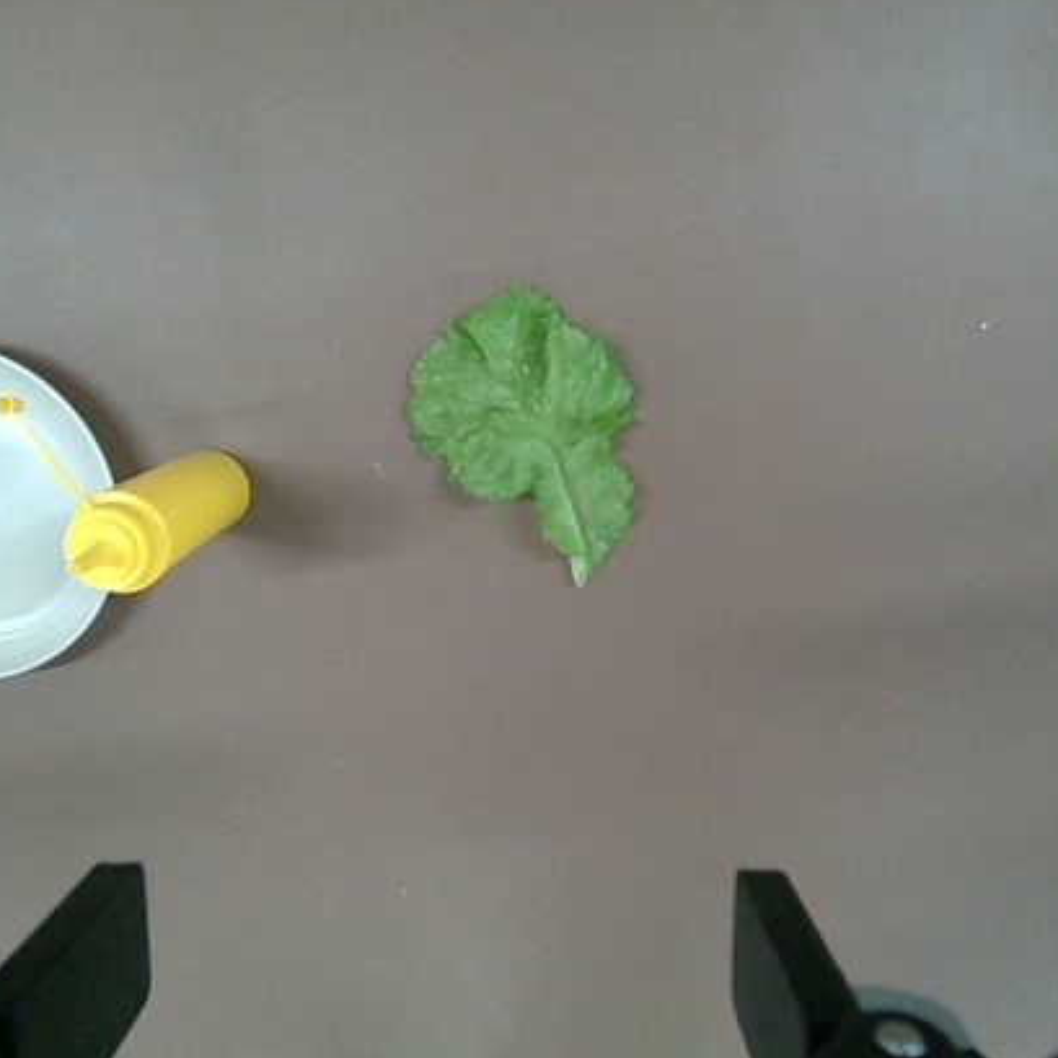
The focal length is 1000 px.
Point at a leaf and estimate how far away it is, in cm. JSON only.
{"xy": [518, 402], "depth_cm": 55.9}
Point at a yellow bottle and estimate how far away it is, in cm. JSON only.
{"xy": [133, 531], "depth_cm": 44.1}
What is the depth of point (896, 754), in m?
0.615
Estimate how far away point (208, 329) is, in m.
0.571
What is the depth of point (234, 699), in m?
0.617
